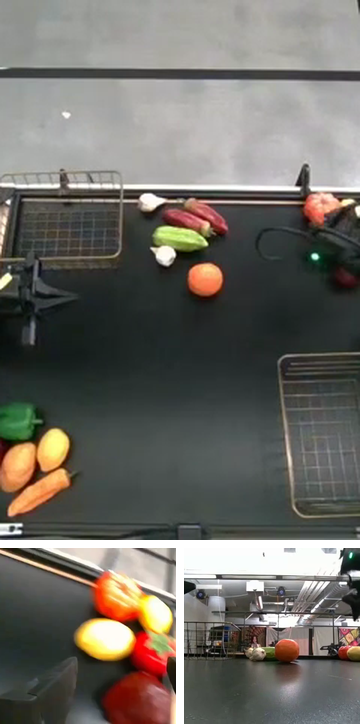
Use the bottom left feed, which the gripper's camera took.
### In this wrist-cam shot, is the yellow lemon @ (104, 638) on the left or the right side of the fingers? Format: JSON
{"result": "left"}

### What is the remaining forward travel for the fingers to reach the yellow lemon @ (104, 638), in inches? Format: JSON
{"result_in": 4}

